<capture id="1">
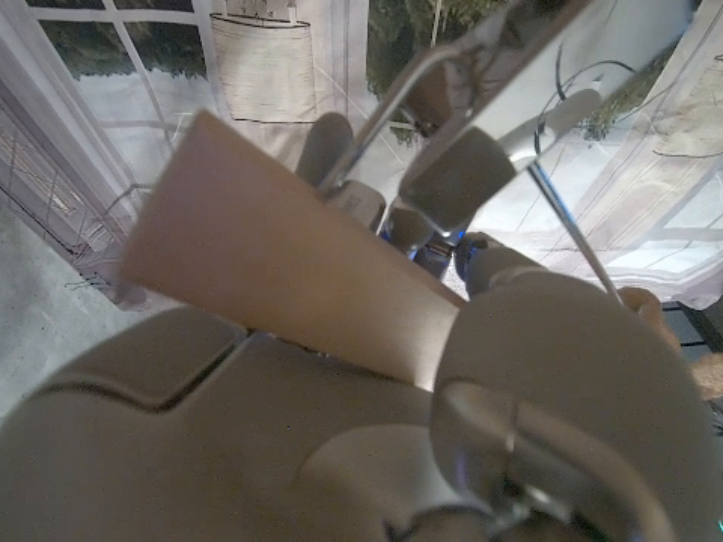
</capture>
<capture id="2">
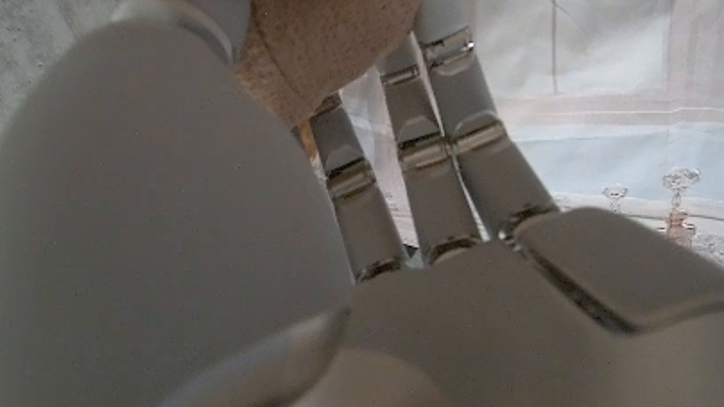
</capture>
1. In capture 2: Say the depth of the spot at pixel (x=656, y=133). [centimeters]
37.1 cm
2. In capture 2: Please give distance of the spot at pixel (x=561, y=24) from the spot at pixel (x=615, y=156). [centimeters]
13.6 cm
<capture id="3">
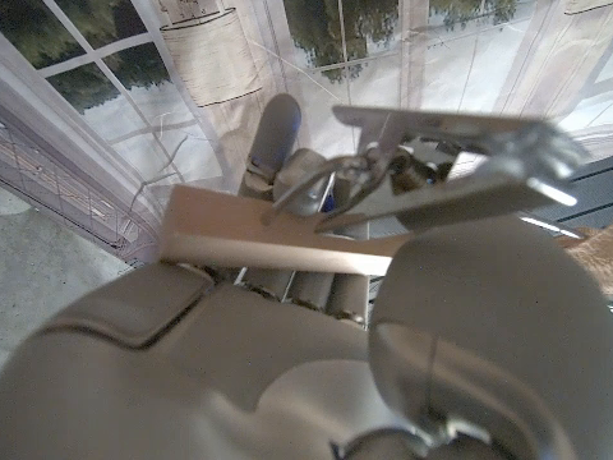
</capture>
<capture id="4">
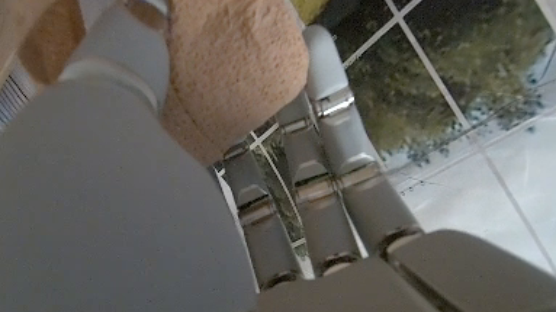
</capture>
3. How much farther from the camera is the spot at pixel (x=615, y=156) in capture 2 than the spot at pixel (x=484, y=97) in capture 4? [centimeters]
10.6 cm
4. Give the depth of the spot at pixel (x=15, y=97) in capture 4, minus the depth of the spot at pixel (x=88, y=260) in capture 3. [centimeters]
-30.0 cm
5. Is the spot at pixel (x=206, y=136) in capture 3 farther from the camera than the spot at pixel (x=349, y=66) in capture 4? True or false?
True
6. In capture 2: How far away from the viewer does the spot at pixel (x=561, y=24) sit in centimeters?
35.2 cm
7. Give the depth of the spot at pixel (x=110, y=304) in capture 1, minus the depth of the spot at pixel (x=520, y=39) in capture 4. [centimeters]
72.8 cm
